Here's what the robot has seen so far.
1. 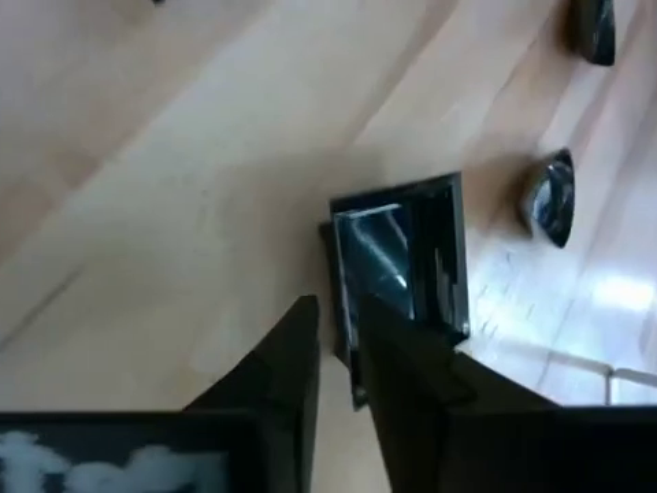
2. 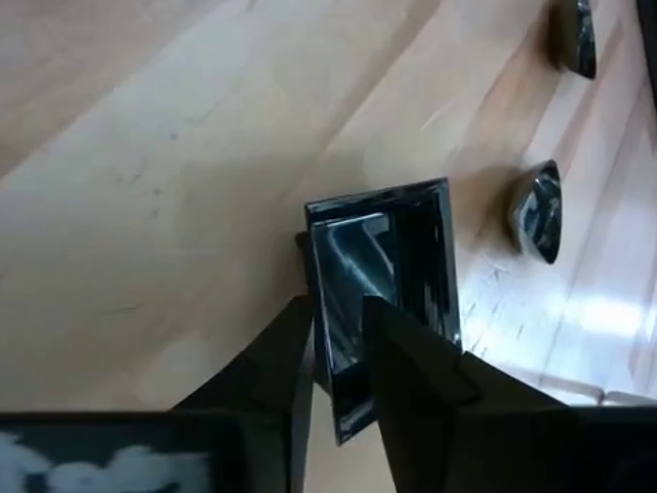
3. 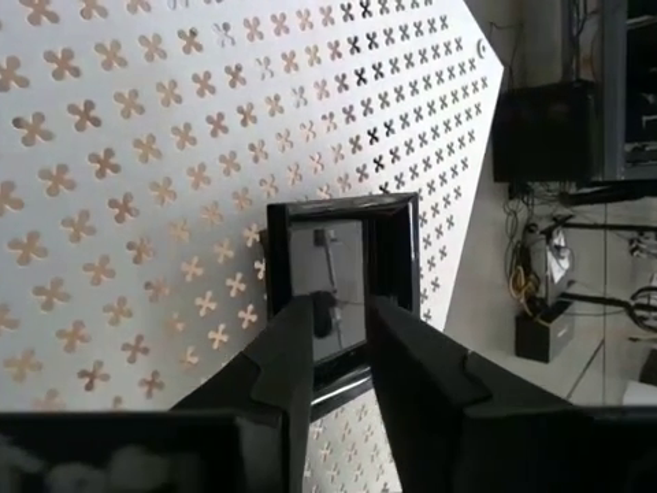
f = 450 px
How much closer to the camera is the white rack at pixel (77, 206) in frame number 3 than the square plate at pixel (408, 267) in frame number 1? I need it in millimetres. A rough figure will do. 47 mm
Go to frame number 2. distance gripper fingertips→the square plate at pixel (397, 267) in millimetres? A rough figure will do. 31 mm
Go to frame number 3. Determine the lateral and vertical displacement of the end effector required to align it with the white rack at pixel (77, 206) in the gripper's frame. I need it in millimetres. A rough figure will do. 64 mm to the left, 28 mm up
